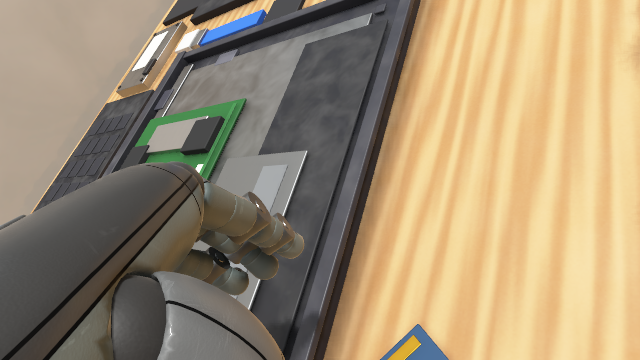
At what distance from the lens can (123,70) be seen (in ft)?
4.046

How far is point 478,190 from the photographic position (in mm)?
366

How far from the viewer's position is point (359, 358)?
34.2 centimetres

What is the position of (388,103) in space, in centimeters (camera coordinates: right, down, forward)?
(8.1, -9.1, 47.7)

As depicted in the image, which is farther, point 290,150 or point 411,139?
point 290,150

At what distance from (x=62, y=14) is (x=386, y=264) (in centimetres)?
118.2

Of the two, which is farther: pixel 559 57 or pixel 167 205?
pixel 559 57

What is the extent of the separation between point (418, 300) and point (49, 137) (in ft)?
3.611

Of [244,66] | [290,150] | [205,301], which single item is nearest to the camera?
[205,301]

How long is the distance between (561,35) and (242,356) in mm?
454

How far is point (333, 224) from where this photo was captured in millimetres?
386

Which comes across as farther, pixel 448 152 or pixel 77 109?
pixel 77 109

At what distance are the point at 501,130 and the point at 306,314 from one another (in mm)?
251

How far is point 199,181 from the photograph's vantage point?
146 millimetres

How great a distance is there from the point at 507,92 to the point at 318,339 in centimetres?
30.1

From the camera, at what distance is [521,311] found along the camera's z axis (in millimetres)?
296

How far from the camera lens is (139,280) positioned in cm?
8.6

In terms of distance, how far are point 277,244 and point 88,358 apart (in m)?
0.151

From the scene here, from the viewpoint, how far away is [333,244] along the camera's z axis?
373 mm

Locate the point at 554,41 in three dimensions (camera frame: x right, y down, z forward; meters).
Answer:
(0.238, -0.141, 0.409)

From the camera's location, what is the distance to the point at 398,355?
1.055ft

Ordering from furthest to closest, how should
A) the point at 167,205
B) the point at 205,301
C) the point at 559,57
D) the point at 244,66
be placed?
the point at 244,66 > the point at 559,57 > the point at 167,205 > the point at 205,301

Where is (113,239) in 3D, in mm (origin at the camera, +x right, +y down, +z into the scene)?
(-44, 13, 86)
